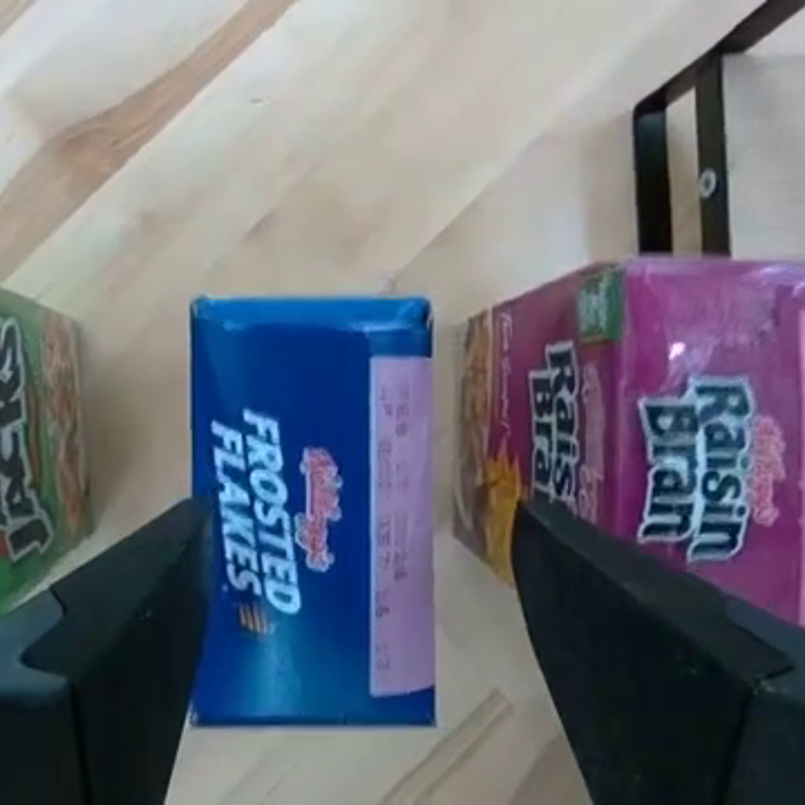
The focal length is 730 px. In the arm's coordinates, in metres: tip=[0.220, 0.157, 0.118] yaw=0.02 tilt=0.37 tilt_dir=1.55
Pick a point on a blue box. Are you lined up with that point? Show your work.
Blue box: pixel (314, 504)
Where the gripper would land: (369, 529)
Error right in the image ≈ -0.009 m
Error up in the image ≈ 0.004 m
Image right, in the arm's axes = (cos(yaw), sin(yaw)) = (cos(0.02), sin(0.02)) = (1.000, 0.020)
Image up, in the arm's axes = (-sin(yaw), cos(yaw)) = (-0.020, 1.000)
Move = error right × image right + error up × image up = -0.009 × (1.000, 0.020) + 0.004 × (-0.020, 1.000) = (-0.009, 0.004) m
Target = tip + move = (0.220, 0.157) + (-0.009, 0.004) = (0.211, 0.161) m
Distance to move = √((-0.009)² + 0.004²) = 0.010 m
Lined up (within 0.02 m)? 0.010 < 0.02, so yes
